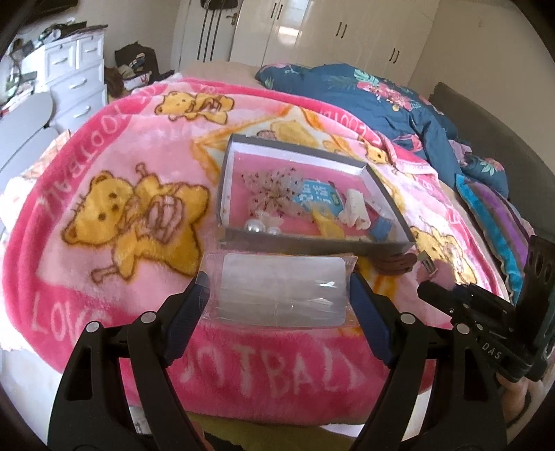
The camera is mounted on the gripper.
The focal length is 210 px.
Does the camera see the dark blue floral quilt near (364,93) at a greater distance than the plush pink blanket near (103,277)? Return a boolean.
True
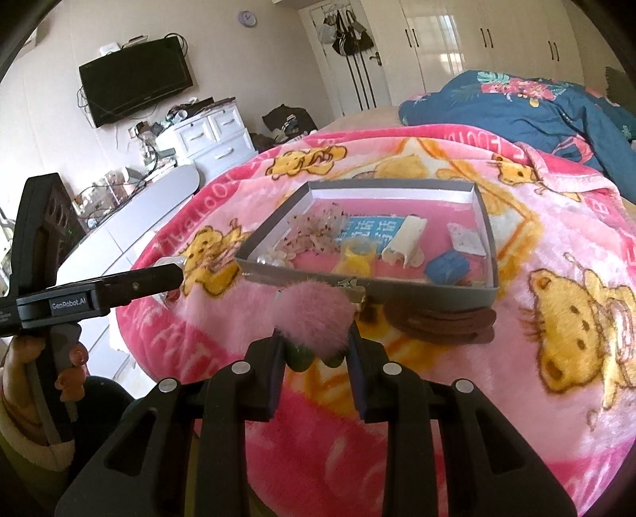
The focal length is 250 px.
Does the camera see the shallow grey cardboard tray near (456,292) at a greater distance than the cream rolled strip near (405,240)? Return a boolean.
False
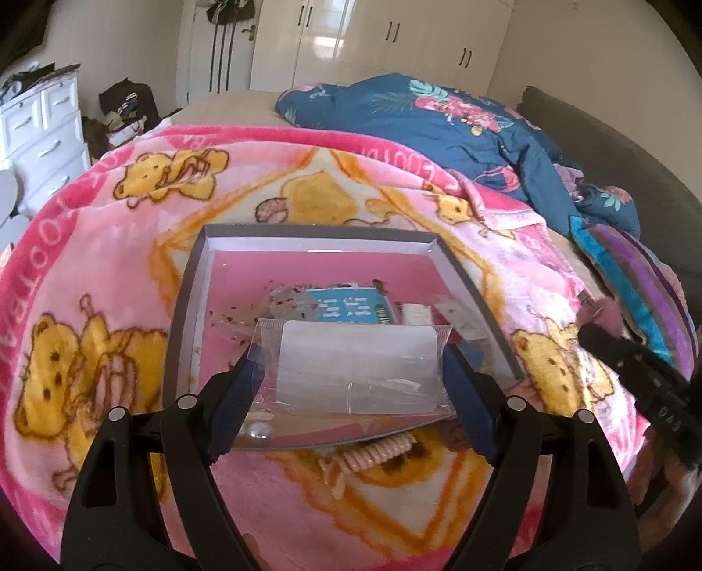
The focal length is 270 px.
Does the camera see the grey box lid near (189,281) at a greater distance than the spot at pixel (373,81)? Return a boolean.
False
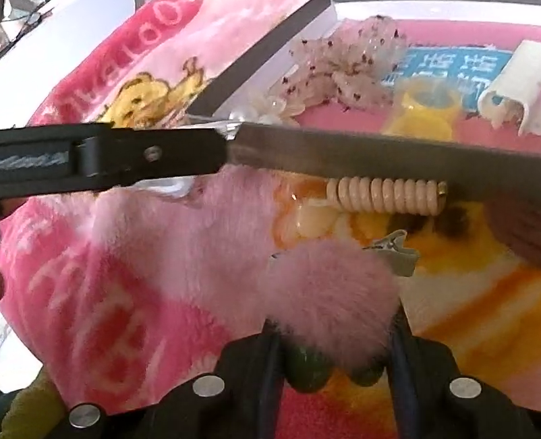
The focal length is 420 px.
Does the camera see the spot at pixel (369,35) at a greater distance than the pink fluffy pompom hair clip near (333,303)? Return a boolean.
True
